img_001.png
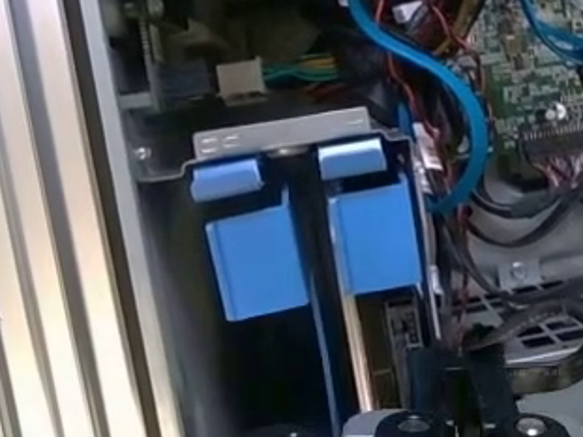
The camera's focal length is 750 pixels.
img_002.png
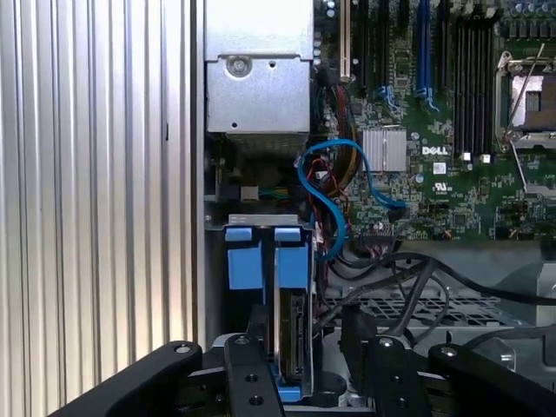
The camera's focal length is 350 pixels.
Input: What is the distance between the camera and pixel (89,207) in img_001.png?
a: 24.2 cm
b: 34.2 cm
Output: b
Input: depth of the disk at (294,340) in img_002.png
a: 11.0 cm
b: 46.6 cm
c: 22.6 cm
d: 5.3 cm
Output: c
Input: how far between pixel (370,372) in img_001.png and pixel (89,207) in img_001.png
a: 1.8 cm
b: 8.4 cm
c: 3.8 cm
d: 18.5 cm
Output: d
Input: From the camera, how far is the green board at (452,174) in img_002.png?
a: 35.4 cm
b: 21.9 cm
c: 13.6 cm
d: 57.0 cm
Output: a
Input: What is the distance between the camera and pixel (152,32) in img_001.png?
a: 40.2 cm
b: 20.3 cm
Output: b
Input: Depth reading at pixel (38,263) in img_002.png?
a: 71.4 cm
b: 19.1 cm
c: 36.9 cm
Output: c
